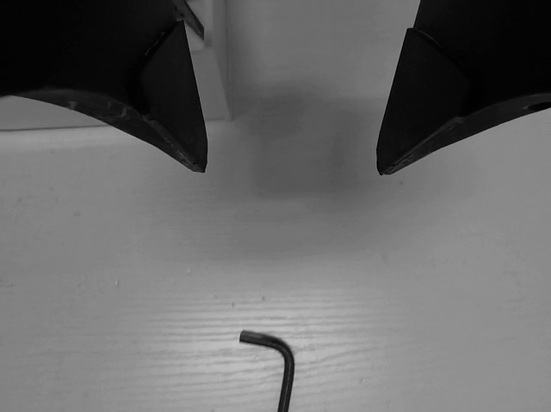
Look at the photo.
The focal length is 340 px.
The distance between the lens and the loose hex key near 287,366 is 7.7 inches.
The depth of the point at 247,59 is 9.8 inches.
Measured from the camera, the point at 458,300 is 8.2 inches away.
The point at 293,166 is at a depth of 9.0 inches.
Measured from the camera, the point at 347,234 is 8.6 inches away.
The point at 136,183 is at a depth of 8.9 inches.
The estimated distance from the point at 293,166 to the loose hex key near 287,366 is 4.9 inches.
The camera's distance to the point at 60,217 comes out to 8.6 inches.
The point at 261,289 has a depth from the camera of 8.2 inches.
